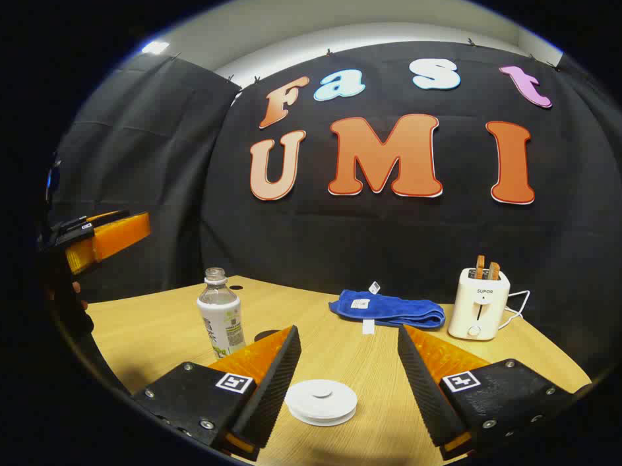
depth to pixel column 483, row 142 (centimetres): 41.3
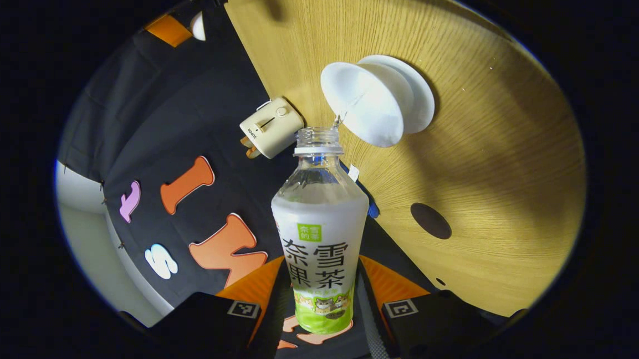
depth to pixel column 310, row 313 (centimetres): 10.2
